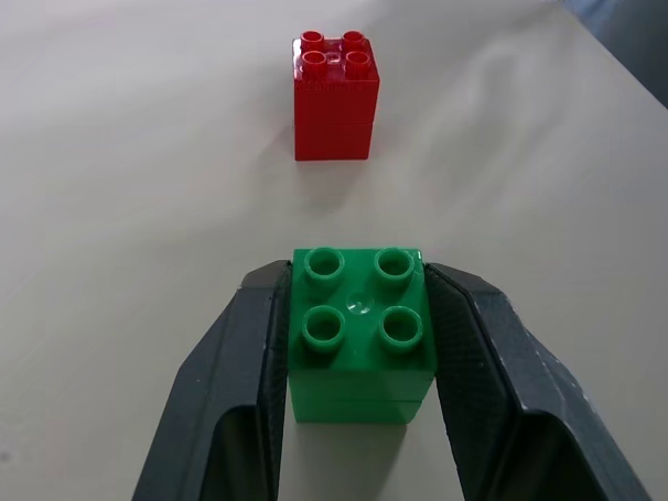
**Question:** Which of the spot at pixel (x=487, y=219) or the green cube at (x=361, y=331) is the shorter distance from the camera?
**Answer:** The green cube at (x=361, y=331).

**Question:** Has the spot at pixel (x=246, y=297) got more than 0.12 meters of space between it and the camera? Reply YES or NO.
**Answer:** NO.

**Question:** How far is the spot at pixel (x=537, y=165) from me, looking through this camera? Round it.
**Answer:** 0.18 meters.

